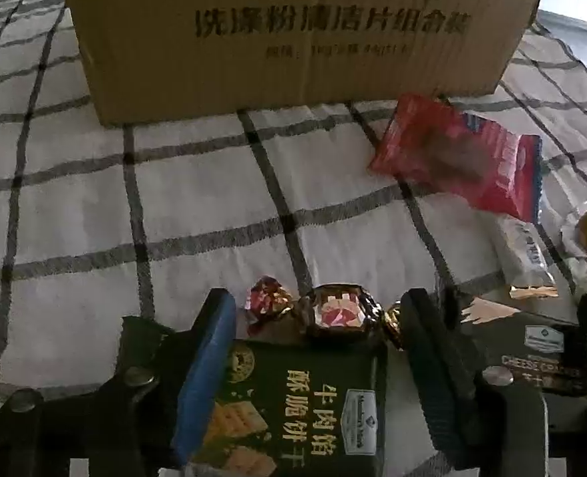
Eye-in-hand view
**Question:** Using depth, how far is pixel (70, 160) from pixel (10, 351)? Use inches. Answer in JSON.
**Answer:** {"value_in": 3.7}

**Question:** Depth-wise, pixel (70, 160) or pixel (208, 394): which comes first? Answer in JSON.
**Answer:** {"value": "pixel (208, 394)"}

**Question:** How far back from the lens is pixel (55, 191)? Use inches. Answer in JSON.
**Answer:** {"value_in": 6.4}

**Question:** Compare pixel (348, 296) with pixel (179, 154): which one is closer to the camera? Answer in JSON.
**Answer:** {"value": "pixel (348, 296)"}

